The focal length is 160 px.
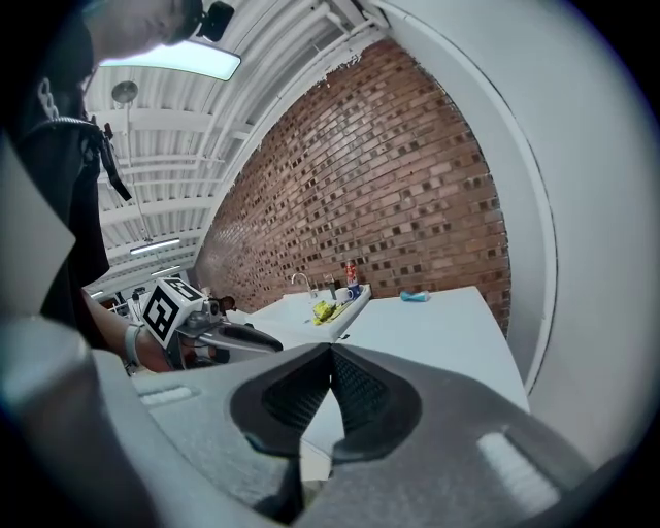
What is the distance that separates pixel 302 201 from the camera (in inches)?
47.53

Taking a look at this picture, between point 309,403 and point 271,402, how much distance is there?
41mm

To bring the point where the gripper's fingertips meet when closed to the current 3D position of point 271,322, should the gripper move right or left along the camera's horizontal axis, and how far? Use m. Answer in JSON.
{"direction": "left", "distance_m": 0.404}

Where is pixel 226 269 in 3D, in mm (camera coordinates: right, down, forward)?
(-2005, 53, 2651)

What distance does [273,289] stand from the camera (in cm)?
178.1

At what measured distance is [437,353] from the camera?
1.230ft

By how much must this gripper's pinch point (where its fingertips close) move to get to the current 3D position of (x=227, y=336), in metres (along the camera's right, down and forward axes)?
(-0.146, 0.049, 0.087)

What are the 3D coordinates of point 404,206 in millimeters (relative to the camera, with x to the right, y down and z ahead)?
(409, -338, 803)

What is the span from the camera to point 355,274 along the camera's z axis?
0.99 metres

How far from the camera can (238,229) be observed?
6.463ft

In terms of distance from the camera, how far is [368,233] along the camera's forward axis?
3.179 ft

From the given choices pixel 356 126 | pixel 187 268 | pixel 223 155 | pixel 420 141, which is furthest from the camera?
pixel 187 268

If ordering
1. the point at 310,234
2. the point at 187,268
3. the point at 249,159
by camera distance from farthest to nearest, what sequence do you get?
the point at 187,268
the point at 249,159
the point at 310,234

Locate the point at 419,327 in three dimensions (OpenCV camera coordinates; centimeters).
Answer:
(33.2, 23.1, 53.0)

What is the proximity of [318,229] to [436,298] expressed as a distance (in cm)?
92.0

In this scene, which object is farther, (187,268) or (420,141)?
(187,268)

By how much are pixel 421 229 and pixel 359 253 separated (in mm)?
418

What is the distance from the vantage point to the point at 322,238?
118.9 centimetres

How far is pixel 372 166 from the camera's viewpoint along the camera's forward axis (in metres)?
0.83

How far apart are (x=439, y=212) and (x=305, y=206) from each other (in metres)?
0.94

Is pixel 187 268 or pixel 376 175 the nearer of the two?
pixel 376 175

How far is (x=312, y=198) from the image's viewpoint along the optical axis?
1140 mm

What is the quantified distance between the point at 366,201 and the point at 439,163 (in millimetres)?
468

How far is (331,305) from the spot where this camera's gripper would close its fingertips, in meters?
0.89

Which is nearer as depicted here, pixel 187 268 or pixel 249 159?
pixel 249 159

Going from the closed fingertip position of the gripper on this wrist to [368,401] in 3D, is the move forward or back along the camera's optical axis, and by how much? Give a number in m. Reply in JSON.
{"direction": "back", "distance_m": 0.042}

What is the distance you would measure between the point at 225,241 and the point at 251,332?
2.82 meters
